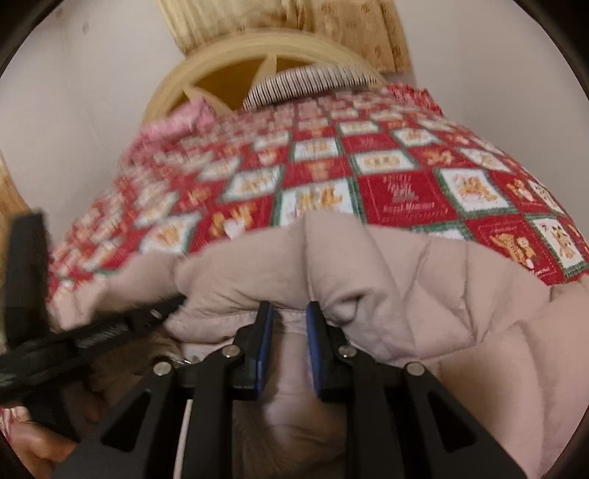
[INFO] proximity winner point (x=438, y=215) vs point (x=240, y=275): point (x=240, y=275)
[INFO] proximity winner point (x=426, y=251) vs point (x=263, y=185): point (x=426, y=251)
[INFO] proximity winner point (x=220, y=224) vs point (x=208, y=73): point (x=220, y=224)
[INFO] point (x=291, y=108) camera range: 77.8 centimetres
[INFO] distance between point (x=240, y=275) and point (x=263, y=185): 19.4 centimetres
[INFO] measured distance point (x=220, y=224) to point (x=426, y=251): 21.0 centimetres
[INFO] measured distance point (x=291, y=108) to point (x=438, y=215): 81.8 centimetres
